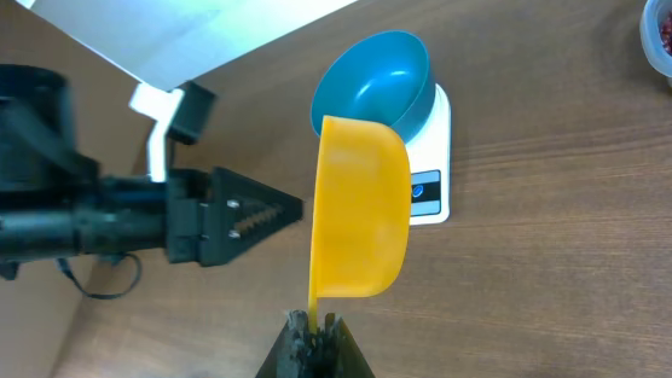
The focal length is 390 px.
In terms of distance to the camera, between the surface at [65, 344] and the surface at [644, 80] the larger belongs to the surface at [65, 344].
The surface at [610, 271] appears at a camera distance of 356 millimetres.
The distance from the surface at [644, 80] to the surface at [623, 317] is 241 millimetres.
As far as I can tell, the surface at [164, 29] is 916 millimetres from the camera.
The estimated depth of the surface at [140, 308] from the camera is 740 millimetres.
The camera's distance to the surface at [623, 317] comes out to 337 millimetres.
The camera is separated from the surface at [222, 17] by 861 millimetres.
